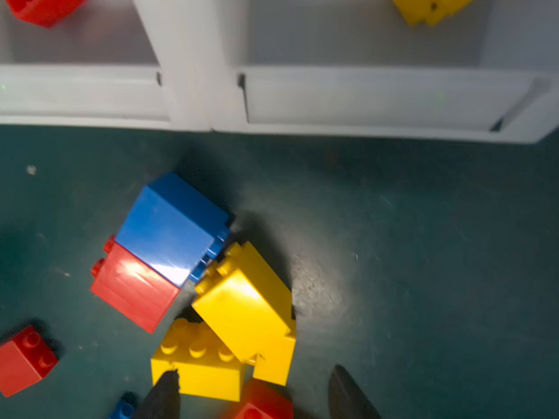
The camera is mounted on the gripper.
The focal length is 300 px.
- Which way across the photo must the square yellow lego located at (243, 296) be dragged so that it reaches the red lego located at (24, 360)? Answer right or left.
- left
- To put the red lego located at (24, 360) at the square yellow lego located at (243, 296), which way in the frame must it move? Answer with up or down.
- up
